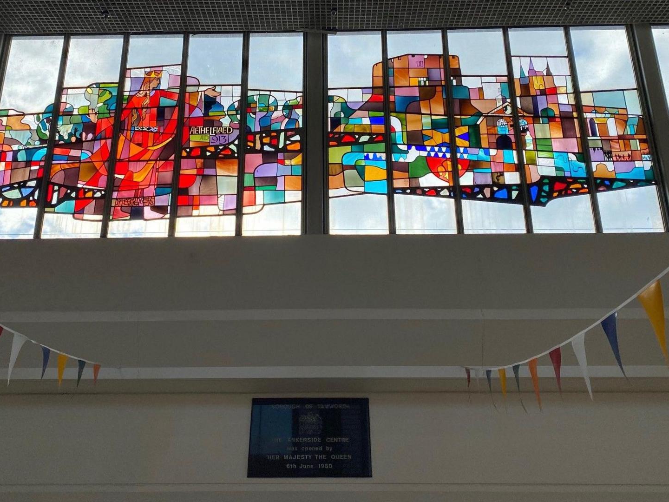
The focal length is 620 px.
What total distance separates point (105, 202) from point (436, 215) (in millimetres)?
2843

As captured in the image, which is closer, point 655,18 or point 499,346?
point 499,346

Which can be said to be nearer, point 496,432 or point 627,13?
point 496,432

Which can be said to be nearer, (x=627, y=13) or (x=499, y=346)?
(x=499, y=346)

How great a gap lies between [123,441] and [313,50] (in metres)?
3.81

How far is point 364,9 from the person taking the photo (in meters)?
5.67

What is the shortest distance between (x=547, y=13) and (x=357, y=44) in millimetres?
1773

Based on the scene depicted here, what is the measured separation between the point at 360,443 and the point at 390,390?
18.6 inches

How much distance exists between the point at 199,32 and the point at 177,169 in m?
1.49

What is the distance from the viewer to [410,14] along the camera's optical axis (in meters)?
5.75

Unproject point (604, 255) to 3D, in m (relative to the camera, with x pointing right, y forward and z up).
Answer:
(2.05, 4.75, -0.04)

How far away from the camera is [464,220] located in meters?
5.22

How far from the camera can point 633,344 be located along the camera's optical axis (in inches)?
179

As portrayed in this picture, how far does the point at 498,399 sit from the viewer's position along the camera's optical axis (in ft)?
16.1

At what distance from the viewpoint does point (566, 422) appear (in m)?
4.83

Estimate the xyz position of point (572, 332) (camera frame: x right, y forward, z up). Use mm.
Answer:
(1739, 4570, -594)

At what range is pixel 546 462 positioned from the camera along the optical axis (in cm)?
469

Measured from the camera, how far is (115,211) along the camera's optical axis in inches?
206

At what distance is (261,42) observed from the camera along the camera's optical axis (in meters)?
5.96

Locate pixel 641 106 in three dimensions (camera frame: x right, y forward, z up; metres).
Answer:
(2.76, 5.62, 1.29)

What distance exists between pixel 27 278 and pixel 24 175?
1157 millimetres
